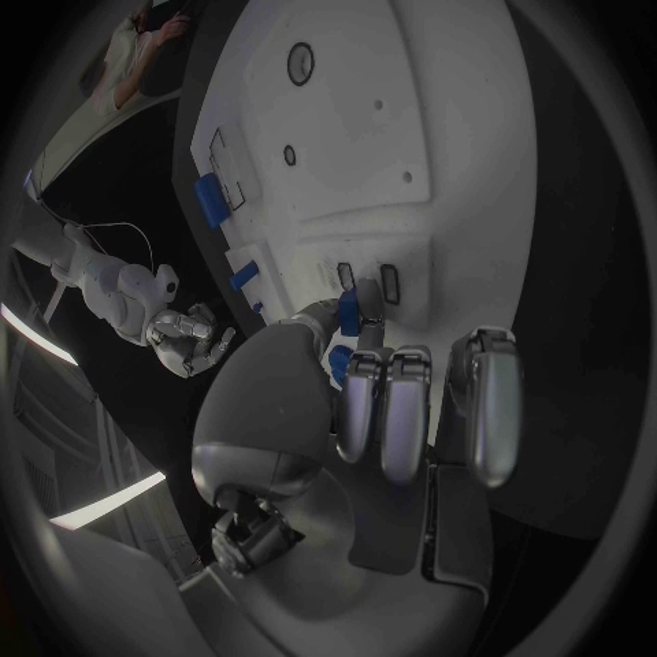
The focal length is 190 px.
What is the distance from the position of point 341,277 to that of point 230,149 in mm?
139

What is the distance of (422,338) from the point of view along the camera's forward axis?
0.412 ft

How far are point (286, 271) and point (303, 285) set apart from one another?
2.8cm

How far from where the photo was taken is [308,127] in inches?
3.26

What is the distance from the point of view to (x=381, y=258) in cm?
10.5

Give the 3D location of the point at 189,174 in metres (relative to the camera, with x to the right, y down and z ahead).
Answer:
(-0.286, -0.252, 0.256)

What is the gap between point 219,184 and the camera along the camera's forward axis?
191mm

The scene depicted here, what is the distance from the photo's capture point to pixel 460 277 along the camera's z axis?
3.34 inches

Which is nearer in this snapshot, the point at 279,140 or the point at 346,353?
the point at 279,140

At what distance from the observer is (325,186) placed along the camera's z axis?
101 mm

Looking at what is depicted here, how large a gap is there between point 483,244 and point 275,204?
16.3cm

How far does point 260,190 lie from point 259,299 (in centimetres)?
14.8

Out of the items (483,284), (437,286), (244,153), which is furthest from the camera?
(244,153)

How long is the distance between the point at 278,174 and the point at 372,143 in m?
0.080

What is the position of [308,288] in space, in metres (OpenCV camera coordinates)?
(-0.023, -0.035, 0.183)

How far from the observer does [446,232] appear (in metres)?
0.078

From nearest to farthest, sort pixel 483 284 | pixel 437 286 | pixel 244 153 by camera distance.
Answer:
pixel 483 284, pixel 437 286, pixel 244 153

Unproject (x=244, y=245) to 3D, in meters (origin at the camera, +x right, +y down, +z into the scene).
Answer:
(-0.119, -0.093, 0.226)

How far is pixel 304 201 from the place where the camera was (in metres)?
0.119

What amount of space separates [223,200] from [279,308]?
0.474 ft

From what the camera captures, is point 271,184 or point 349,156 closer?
point 349,156

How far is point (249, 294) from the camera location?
0.977ft

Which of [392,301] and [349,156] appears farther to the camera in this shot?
[392,301]
